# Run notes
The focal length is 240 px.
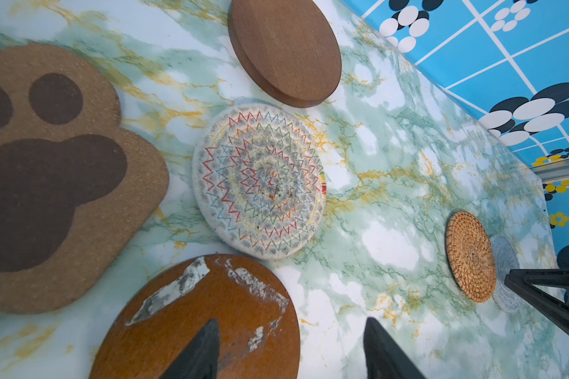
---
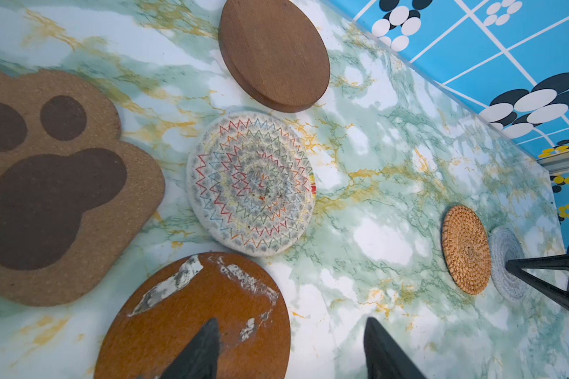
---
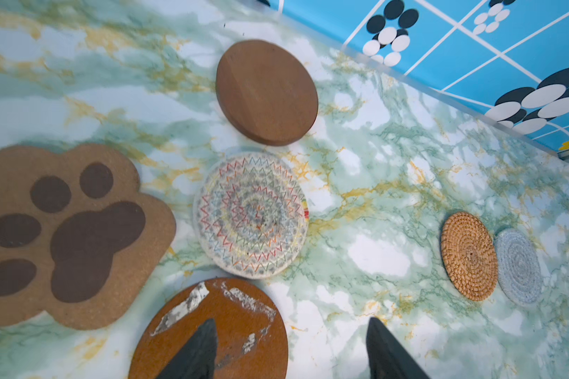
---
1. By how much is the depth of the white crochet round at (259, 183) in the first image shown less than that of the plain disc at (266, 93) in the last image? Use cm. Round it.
7 centimeters
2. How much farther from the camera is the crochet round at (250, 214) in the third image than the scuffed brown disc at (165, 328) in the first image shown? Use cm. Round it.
9 centimeters
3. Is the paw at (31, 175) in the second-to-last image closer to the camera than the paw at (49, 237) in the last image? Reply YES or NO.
YES
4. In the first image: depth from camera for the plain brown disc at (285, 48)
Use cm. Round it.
20 centimeters
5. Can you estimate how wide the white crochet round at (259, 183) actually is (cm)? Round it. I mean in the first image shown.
10 centimeters
